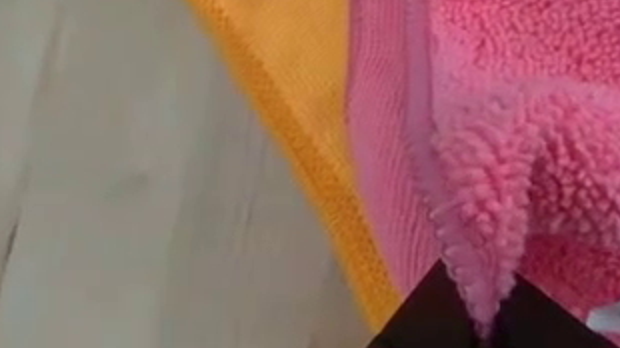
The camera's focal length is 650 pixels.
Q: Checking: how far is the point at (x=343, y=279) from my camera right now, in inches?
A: 7.5 in.
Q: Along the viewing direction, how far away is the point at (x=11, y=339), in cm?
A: 20.3 cm.
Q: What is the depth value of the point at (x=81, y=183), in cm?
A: 20.8 cm.
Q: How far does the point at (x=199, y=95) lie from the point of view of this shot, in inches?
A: 8.2 in.
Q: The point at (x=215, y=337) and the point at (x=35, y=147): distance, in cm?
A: 8.0 cm.
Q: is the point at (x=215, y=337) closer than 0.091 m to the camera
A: Nope.
